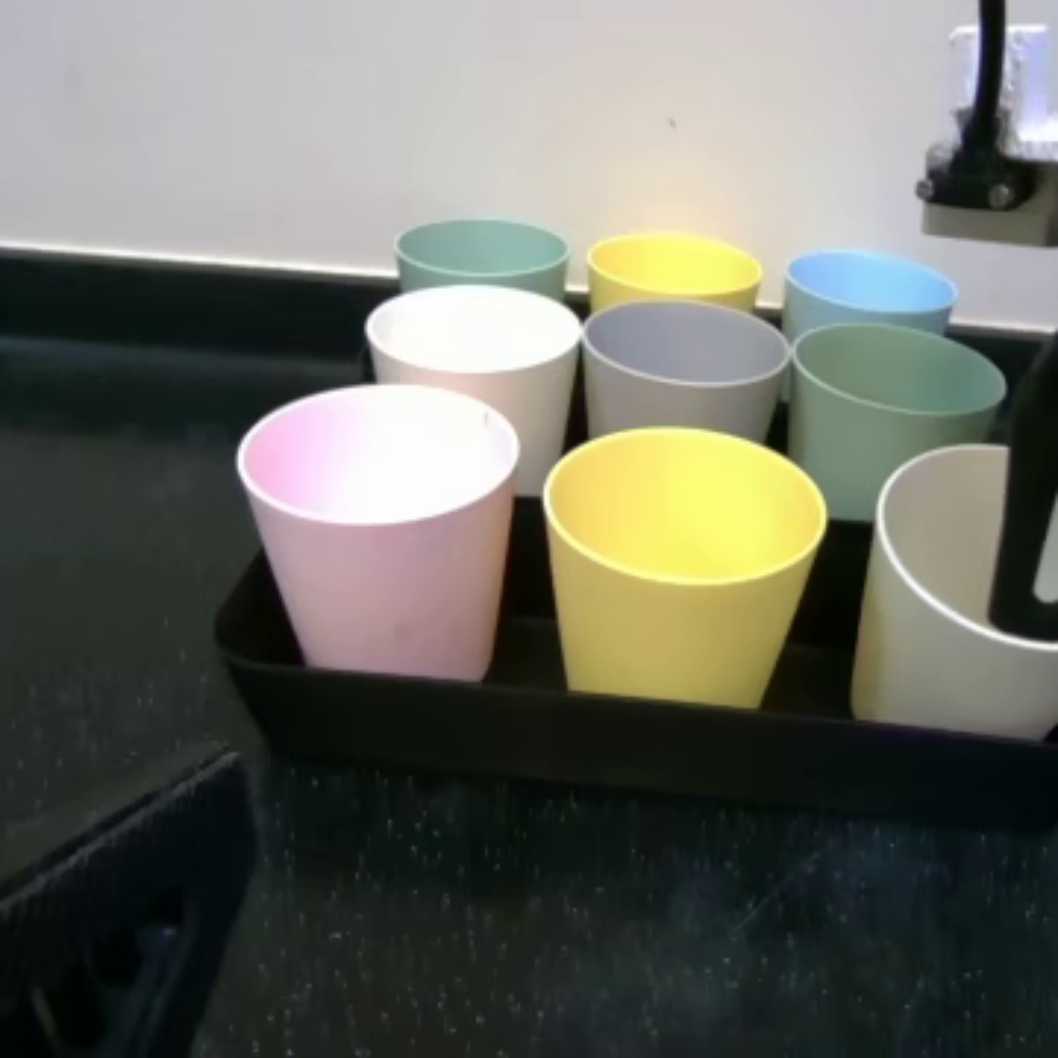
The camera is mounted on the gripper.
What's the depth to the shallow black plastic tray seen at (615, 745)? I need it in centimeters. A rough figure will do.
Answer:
27 cm.
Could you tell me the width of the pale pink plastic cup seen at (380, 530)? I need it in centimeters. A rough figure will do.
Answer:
7 cm.
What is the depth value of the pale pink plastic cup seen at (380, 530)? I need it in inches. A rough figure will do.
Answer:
9 in.
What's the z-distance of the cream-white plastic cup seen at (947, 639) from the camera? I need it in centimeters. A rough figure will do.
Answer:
25 cm.
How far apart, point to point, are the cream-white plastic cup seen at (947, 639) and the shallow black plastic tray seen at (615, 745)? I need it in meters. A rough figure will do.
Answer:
0.10 m.
